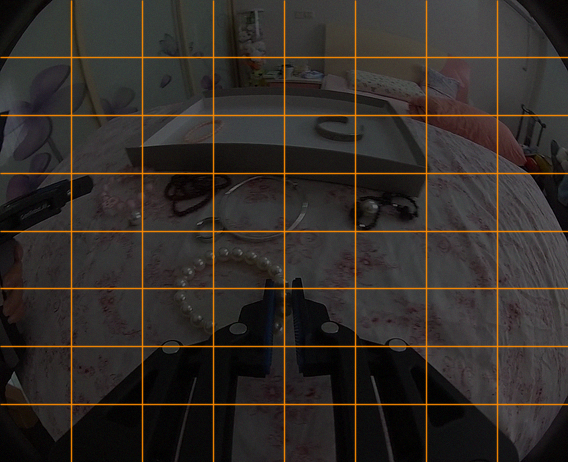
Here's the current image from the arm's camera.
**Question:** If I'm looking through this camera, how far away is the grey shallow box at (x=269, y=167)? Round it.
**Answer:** 19 centimetres.

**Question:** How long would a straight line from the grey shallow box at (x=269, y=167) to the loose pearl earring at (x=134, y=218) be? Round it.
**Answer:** 13 centimetres.

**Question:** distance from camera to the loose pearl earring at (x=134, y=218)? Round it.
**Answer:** 16 centimetres.

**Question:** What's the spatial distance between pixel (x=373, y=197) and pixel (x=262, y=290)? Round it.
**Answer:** 11 centimetres.

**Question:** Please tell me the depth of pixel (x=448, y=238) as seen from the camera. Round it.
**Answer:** 15 centimetres.

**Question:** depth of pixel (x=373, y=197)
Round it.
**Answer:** 17 centimetres.

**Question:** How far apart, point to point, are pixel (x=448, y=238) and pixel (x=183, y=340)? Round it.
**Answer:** 21 centimetres.

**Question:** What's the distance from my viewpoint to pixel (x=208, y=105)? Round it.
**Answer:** 33 centimetres.

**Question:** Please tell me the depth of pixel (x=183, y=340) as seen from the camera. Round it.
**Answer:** 11 centimetres.

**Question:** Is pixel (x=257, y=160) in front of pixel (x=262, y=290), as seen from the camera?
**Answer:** No.

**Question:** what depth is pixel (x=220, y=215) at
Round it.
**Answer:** 16 centimetres.

